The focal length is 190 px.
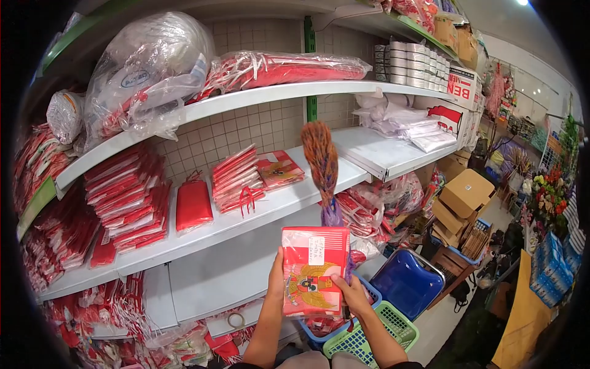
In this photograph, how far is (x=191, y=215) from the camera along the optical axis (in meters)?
0.461

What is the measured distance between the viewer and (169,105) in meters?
0.219

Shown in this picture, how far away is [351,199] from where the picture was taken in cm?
103.6

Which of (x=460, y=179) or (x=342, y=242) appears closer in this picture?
(x=342, y=242)

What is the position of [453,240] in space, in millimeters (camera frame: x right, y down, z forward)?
(875, 314, 801)

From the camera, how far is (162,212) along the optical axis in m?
0.418

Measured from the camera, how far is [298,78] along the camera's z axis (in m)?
0.405

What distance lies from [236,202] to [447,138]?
1.153 m

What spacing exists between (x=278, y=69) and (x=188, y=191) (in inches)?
18.51

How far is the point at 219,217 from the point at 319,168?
0.300 meters

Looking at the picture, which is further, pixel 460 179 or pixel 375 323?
pixel 460 179

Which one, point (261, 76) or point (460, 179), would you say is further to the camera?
point (460, 179)

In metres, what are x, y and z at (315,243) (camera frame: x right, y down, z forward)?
(0.025, 0.115, 0.366)

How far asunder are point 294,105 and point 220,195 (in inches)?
22.60

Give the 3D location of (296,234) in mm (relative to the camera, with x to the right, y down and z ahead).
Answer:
(-12, 97, 371)

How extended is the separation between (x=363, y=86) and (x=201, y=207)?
578 mm

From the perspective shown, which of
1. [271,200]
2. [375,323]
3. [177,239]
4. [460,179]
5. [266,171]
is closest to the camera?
[375,323]

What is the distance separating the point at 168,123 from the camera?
0.240m

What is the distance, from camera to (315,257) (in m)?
0.368

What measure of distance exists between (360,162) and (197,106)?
0.568 m

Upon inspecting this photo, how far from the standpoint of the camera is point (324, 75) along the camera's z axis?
445 mm

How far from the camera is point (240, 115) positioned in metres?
0.669

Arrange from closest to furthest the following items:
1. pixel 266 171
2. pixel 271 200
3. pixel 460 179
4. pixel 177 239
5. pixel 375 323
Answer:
1. pixel 375 323
2. pixel 177 239
3. pixel 271 200
4. pixel 266 171
5. pixel 460 179
